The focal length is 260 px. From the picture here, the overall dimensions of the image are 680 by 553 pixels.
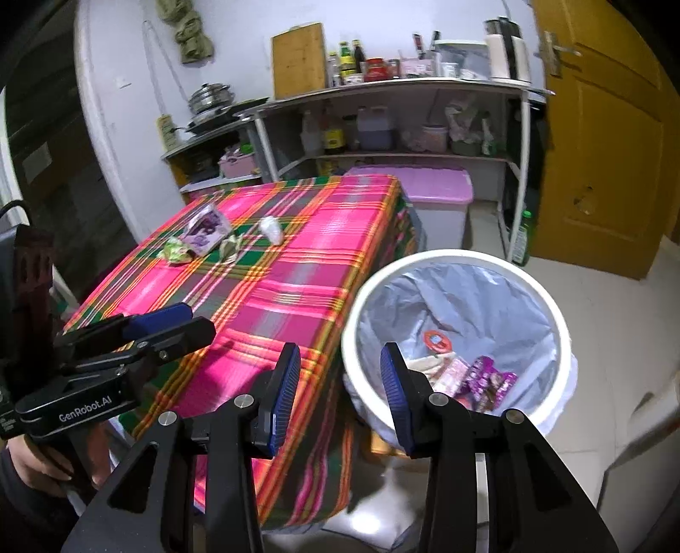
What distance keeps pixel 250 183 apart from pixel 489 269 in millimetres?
1154

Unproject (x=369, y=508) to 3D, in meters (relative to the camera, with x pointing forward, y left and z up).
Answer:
(0.443, -0.072, -0.520)

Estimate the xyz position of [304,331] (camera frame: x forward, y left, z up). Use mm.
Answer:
(233, 31, -41)

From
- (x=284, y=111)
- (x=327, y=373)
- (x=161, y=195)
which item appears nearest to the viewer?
(x=327, y=373)

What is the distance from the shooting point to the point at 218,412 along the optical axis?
0.226ft

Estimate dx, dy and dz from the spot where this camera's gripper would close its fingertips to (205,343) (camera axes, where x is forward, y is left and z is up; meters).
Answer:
(0.016, 0.084, 0.001)

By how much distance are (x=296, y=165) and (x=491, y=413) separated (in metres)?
1.269

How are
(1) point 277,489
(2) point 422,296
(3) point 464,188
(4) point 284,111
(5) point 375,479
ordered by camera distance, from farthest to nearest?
(4) point 284,111, (3) point 464,188, (5) point 375,479, (2) point 422,296, (1) point 277,489

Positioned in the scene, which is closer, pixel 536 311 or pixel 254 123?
pixel 536 311

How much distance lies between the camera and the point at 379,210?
38.5 centimetres

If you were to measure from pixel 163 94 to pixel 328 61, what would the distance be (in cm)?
99.3

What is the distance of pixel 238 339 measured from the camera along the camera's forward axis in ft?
0.781

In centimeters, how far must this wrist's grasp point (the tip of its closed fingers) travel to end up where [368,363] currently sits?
14.8

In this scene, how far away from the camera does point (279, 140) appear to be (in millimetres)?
1057

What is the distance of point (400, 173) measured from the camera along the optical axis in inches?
39.54

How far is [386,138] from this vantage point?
103.6cm

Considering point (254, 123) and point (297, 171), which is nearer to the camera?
point (254, 123)

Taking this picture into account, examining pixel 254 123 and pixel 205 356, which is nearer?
pixel 205 356

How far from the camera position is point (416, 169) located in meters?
1.028

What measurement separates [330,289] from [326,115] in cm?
113.4

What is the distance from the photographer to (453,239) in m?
0.899

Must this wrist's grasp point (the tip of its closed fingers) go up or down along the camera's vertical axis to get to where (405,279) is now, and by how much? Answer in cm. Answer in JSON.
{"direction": "up", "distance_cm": 4.4}

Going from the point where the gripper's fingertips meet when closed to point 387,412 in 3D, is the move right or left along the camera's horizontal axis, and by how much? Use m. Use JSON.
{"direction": "right", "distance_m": 0.038}

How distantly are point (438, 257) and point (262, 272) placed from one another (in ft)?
0.735

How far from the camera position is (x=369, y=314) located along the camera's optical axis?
29.6 cm

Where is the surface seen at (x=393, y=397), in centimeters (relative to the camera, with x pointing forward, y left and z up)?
(9.4, -2.2, -4.4)

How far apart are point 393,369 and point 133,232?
170.6 centimetres
